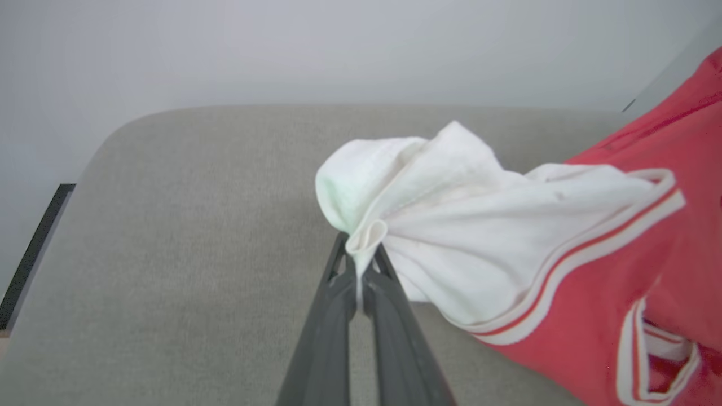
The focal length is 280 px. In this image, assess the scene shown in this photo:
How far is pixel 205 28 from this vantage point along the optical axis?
0.41 m

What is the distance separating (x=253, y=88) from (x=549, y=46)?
516mm

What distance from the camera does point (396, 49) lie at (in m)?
0.45

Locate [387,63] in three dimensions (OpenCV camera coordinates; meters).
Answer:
(0.049, -0.219, 0.468)

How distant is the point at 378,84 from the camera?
49.8cm

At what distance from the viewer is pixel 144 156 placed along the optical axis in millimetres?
316

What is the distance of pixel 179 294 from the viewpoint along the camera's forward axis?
22.1cm

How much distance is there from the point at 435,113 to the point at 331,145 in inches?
6.45

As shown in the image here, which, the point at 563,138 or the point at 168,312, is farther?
the point at 563,138

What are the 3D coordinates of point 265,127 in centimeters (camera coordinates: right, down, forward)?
(-11.7, -8.3, 35.0)

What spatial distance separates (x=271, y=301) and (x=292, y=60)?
0.39m

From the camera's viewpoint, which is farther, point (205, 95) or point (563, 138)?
point (205, 95)

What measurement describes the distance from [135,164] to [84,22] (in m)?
0.28

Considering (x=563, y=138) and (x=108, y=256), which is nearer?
(x=108, y=256)

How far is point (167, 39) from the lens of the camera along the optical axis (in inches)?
16.37

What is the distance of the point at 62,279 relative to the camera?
22.8cm

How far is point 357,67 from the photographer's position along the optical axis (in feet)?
1.54
